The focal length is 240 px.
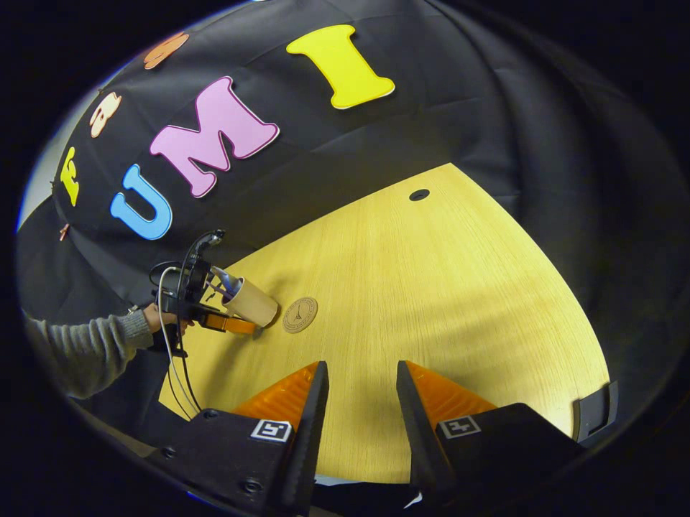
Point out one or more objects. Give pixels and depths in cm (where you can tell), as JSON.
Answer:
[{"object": "cup", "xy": [251, 303], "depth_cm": 42.1}, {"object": "grey sleeve", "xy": [90, 345]}, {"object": "coaster", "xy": [300, 314], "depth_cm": 42.3}, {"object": "yellow wooden desktop", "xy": [435, 287], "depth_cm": 29.9}, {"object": "black clamp", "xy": [591, 413]}]

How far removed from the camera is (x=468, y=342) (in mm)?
211

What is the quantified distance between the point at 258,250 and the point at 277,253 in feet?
0.597

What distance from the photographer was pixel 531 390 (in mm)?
125

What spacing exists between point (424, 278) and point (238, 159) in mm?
582

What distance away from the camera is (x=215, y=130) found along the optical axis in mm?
459

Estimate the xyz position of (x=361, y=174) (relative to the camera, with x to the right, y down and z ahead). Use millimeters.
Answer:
(44, -263, 603)

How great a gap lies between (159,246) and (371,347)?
996mm

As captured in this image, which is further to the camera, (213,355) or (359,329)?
(213,355)

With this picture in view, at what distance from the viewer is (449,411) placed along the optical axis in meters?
0.075

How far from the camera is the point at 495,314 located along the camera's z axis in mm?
214

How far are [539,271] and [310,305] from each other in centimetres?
38.1

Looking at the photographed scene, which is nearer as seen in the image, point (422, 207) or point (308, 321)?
point (308, 321)

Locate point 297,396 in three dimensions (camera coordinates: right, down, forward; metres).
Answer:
(-0.026, 0.082, 0.100)

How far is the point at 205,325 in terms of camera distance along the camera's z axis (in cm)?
33.6

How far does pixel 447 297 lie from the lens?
27.4 centimetres

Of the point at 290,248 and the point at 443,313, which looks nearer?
the point at 443,313

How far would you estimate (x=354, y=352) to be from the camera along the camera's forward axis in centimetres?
29.4
